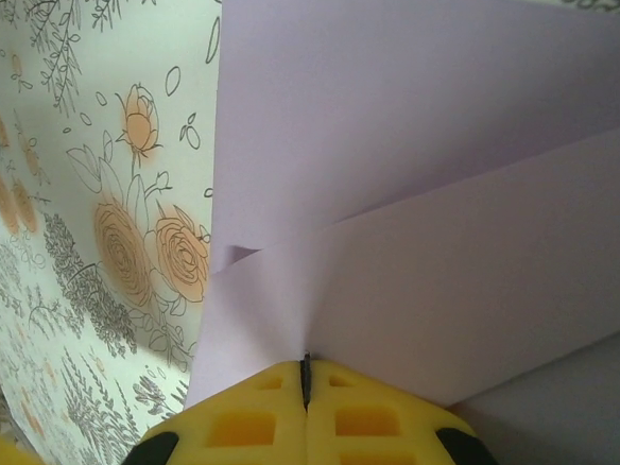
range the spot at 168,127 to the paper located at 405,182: 6.5 centimetres
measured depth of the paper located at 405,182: 6.5 centimetres
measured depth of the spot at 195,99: 9.2 centimetres
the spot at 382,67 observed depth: 6.2 centimetres
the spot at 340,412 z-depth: 7.0 centimetres
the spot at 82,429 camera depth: 28.3 centimetres
